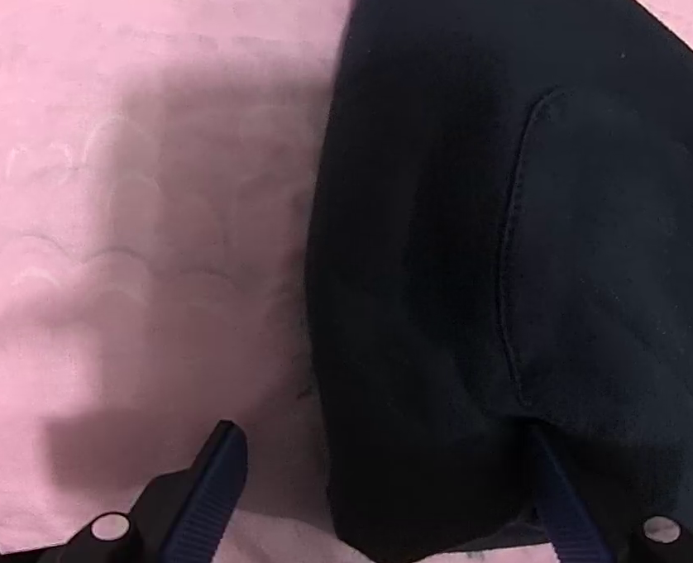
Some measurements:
> How much further away from here is the point at x=65, y=45 than the point at x=686, y=400? Use centimetres. Roughly is fine. Return JSON.
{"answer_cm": 3}
> Is the pink bedspread seen at x=50, y=184 more distant from the camera than 5.2 cm? Return JSON.
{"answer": true}
> Tell me how far into the scene the point at x=229, y=102 sits, measured from the camera. Use centimetres. Roughly is fine. Return JSON.
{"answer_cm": 14}
> Tell me how much more distant the point at x=264, y=129 is than the point at x=419, y=121. Use centimetres. Roughly is fine. Return JSON.
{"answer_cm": 3}
